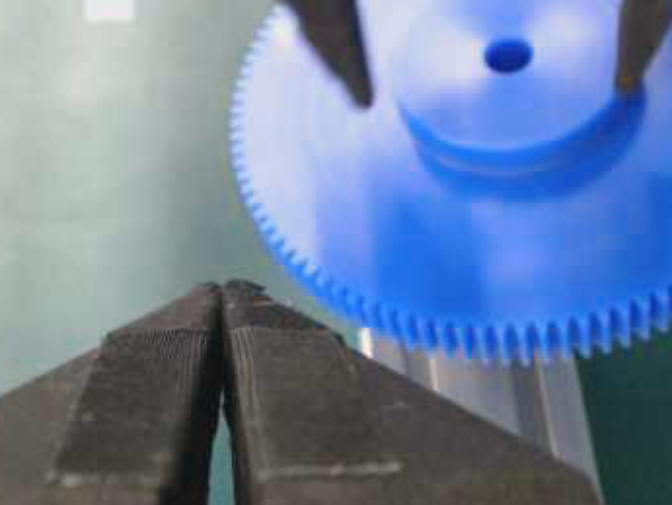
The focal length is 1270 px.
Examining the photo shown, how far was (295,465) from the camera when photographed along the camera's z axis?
9.2 centimetres

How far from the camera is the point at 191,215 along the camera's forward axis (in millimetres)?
419

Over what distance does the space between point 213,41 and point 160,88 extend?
0.090 feet

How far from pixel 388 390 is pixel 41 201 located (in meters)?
0.329

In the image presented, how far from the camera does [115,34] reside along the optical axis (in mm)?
460

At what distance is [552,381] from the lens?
363 millimetres

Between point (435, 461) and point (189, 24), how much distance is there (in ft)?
1.268

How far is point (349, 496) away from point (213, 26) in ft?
1.281

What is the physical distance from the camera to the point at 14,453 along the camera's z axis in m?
0.092

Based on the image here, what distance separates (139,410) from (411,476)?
0.088ft

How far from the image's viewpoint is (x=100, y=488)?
8.6cm

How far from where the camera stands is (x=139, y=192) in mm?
424

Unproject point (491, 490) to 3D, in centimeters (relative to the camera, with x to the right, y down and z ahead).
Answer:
(1.1, 1.6, 8.8)

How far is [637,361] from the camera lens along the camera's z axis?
1.273 feet

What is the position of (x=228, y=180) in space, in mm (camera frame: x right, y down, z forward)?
(-36, -24, 425)

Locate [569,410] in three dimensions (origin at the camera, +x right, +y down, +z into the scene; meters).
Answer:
(0.065, 0.044, 0.358)

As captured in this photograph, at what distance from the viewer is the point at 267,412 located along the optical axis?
0.105 m
